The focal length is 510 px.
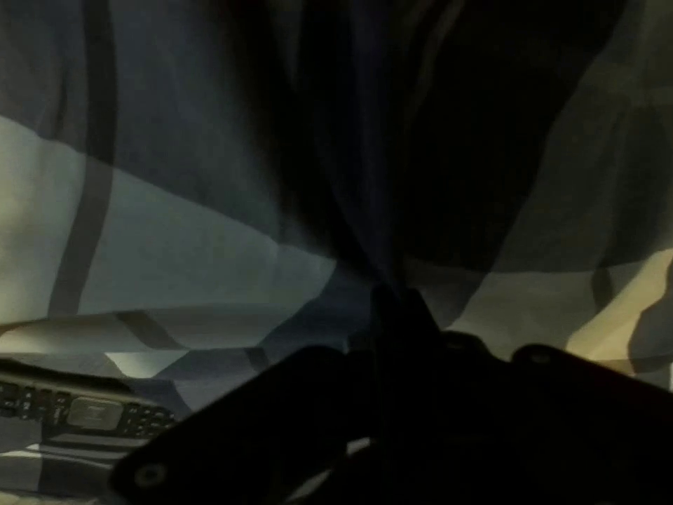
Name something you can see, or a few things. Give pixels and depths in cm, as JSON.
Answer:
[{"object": "black remote controller", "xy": [58, 402], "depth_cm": 33.4}]

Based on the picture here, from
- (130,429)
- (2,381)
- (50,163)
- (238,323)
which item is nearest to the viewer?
(50,163)

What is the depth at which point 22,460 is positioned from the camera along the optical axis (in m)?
0.377

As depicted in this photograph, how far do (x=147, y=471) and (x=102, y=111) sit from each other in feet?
0.397

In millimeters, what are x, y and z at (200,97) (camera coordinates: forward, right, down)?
(160, -43, -49)

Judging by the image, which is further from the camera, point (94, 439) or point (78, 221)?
point (94, 439)

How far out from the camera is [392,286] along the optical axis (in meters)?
0.168

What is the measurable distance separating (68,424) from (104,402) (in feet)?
0.121

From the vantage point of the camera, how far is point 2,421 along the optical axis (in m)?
0.352

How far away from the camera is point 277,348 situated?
8.82 inches

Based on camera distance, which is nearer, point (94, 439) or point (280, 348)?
point (280, 348)

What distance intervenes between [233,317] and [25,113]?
0.108 m

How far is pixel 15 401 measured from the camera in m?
0.328

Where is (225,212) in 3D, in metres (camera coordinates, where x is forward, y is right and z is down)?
(0.184, -0.040, -0.015)

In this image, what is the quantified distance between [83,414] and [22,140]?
0.804 ft

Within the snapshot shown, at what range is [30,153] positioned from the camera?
168 millimetres

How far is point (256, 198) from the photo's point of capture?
0.180m

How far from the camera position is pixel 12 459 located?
375 mm
